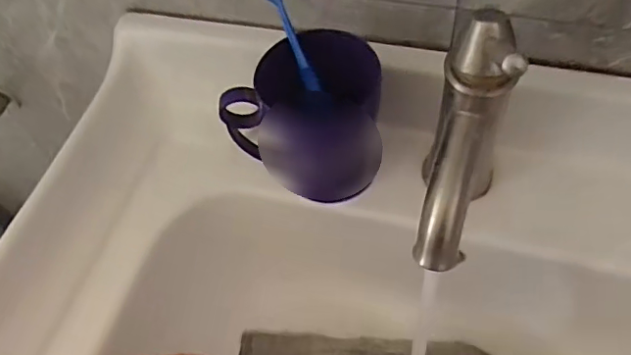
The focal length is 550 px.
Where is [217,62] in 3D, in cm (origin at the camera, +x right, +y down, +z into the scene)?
(-9.3, -10.9, 52.2)

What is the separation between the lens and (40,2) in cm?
55.0

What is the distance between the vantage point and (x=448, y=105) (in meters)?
0.387

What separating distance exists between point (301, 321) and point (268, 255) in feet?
0.241

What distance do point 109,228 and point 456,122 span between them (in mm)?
308

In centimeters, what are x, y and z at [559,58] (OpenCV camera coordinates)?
(18.4, -9.0, 41.5)

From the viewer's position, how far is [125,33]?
0.521m

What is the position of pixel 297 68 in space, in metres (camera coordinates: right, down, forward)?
(-0.014, -0.084, 0.425)

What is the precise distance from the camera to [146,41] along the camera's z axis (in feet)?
1.704

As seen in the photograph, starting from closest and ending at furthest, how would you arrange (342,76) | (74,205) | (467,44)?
(467,44) → (342,76) → (74,205)

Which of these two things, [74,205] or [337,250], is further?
[337,250]

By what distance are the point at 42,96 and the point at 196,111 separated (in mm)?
358

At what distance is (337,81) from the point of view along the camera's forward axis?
427 mm

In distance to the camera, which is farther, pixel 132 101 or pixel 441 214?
pixel 132 101

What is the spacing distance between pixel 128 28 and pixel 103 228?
18.9 cm

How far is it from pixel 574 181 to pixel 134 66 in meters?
0.404

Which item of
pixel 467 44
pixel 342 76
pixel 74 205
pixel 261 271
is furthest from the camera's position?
pixel 261 271

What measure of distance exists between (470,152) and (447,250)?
0.066 metres

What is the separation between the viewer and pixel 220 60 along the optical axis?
1.712 ft

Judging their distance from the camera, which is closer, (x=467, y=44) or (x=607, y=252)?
(x=467, y=44)

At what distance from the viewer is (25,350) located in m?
0.422

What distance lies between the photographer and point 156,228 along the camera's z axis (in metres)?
0.496

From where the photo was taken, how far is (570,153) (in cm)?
46.0
